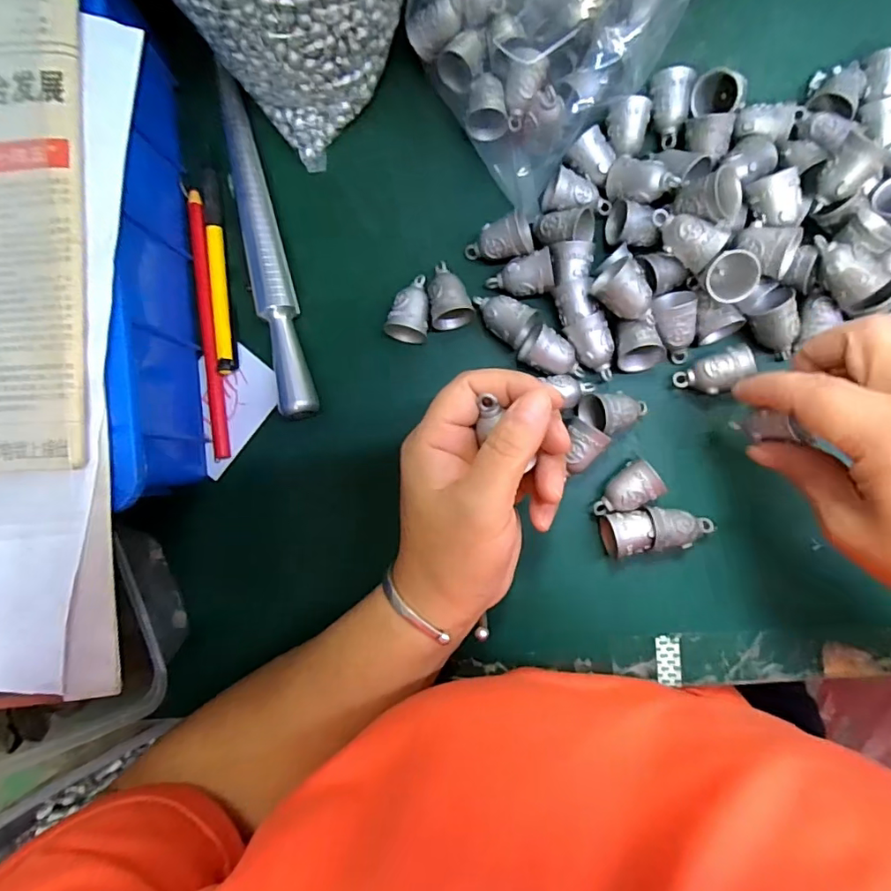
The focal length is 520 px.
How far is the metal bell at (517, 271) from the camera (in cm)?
29.4
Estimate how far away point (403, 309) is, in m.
0.286
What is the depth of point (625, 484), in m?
0.273
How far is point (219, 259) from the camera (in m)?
0.307
